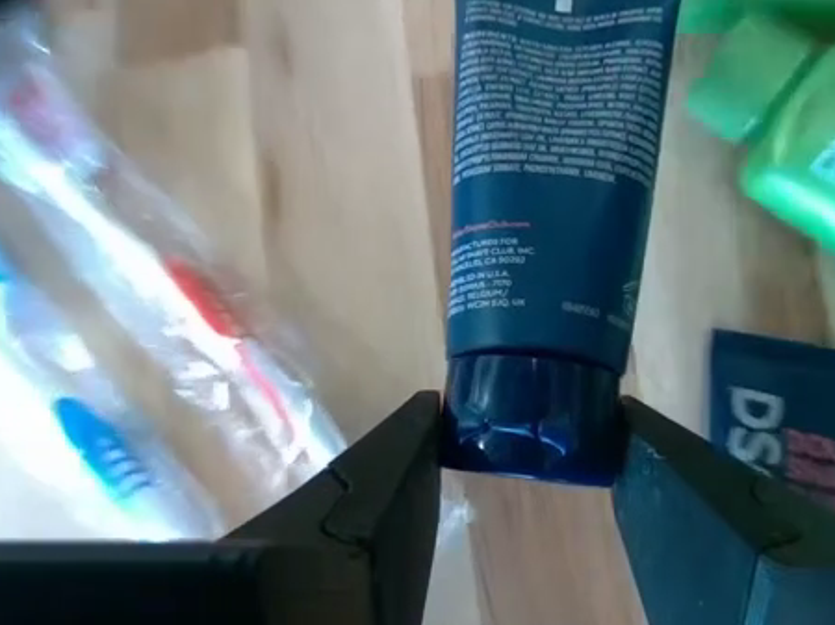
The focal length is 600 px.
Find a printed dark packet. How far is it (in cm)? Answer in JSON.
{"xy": [813, 407], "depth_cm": 12.4}
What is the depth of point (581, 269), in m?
0.091
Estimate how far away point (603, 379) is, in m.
0.091
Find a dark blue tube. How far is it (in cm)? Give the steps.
Location: (563, 51)
Opposite edges: (453, 231), (644, 237)
Apparent size = √((644 − 453)² + (237 − 231)²) = 191 px
Actual size ≈ 3.0 cm
Depth = focal length × actual size / apparent size = 600 × 3.0 / 191 = 9.4 cm
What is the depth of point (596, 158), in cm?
9.3
